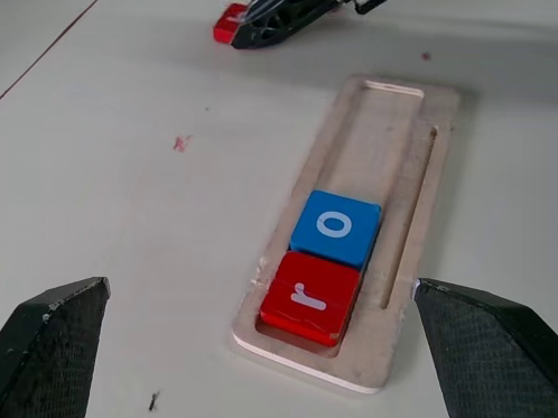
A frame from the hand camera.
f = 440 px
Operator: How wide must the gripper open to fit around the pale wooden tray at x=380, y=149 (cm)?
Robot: The physical width of the pale wooden tray at x=380, y=149 comes out to 5.8 centimeters.
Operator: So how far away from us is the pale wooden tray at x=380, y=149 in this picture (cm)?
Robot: The photo places the pale wooden tray at x=380, y=149 at a depth of 21.1 centimeters.
